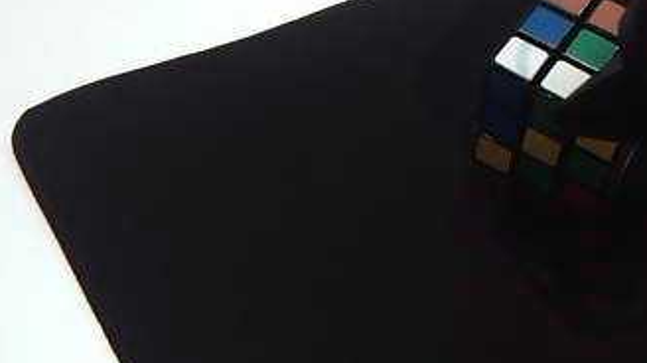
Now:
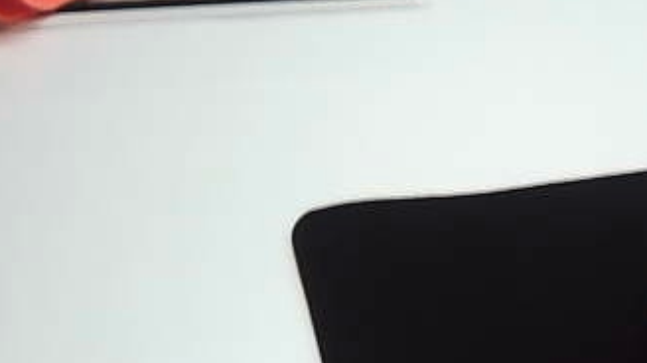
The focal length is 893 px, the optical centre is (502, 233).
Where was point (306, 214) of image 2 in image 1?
[24, 114]
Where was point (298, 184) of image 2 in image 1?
[5, 71]
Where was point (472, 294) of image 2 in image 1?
[261, 179]
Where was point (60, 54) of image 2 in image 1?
out of view
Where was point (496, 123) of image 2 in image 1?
out of view
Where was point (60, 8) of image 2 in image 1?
out of view
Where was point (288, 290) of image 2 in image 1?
[27, 225]
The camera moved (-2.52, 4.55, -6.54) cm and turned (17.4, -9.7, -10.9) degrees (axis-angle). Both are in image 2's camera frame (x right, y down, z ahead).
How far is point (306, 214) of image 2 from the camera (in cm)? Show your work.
Match in image 1: (24, 114)
Lens distortion: small
Without the rotation = (24, 114) rotated by (-17.4, 9.7, 10.9) degrees = (210, 317)
Disparity in y = 317 - 214 = 103 px
Pixels from centre = 317 - 233 = 84 px
Depth = (focal length * move down - pixels from centre * move ahead) / disparity = (893 * 4.55 - 84 * (-6.54)) / 103 = (4063.15 - (-549.36)) / 103 = 4612.51 / 103 = 44.8 cm
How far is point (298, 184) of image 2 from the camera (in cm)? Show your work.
Match in image 1: (5, 71)
Lens distortion: small
Without the rotation = (5, 71) rotated by (-17.4, 9.7, 10.9) degrees = (206, 276)
Disparity in x = 206 - 298 = -92 px
Pixels from centre = 206 - 502 = -296 px
Depth = (focal length * move right - pixels from centre * move ahead) / disparity = (893 * (-2.52) - (-296) * (-6.54)) / (-92) = (-2250.36 - 1935.84) / (-92) = -4186.2 / (-92) = 45.5 cm
